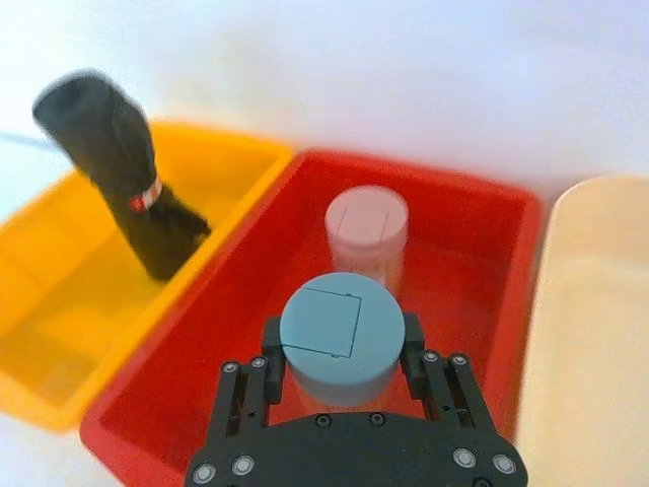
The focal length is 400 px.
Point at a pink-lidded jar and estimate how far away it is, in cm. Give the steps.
Location: (367, 228)
Endpoints: (325, 228), (405, 242)
Span in the image = sqrt((405 - 325)**2 + (242 - 228)**2) = 81 px
True span ~ 5.0 cm
Depth = focal length * true span / span in the image = 400 * 5.0 / 81 = 24.7 cm
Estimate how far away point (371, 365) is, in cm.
13.4
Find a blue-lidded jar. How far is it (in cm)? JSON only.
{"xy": [335, 325], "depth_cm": 14.1}
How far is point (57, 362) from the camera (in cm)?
29.5
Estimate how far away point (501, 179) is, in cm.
29.8
